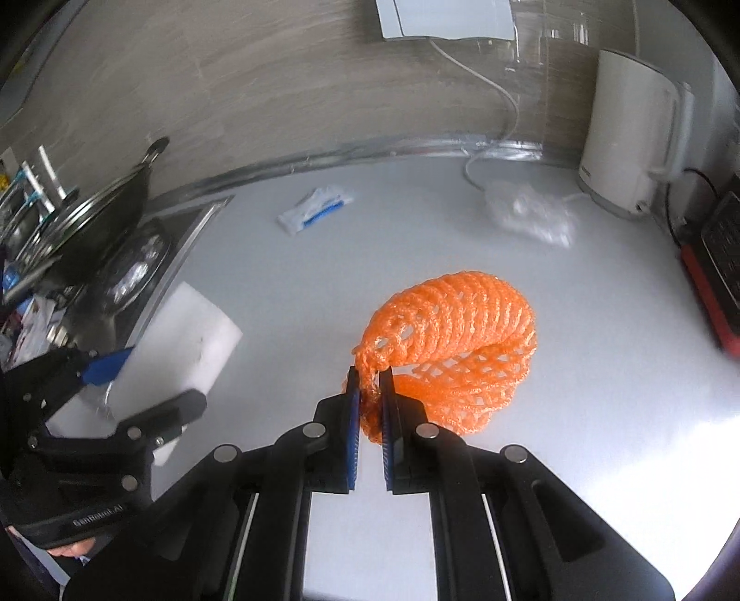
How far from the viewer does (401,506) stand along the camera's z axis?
15.8 centimetres

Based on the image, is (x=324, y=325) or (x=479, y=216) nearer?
(x=324, y=325)

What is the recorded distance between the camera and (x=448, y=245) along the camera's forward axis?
0.988ft

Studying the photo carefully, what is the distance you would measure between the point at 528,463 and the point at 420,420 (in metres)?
0.038

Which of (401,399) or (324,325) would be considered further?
(324,325)

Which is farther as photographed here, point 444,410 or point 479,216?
point 479,216

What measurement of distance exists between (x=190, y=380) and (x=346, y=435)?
0.310ft

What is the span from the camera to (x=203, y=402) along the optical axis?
0.126m

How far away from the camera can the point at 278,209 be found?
413mm

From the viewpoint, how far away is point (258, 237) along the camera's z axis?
1.230 feet

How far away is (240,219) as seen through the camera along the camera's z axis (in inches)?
16.62

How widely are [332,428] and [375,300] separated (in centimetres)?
19.3

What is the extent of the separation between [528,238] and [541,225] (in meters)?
0.045

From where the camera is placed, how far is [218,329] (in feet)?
0.442

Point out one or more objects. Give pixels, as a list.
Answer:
- orange foam net [453,342]
- black pan [102,208]

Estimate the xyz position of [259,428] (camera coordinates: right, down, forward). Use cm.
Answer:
(-9.1, 10.3, 20.9)

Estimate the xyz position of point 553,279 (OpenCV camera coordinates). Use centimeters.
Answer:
(19.1, -2.7, 24.9)

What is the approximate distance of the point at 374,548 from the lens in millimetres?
140
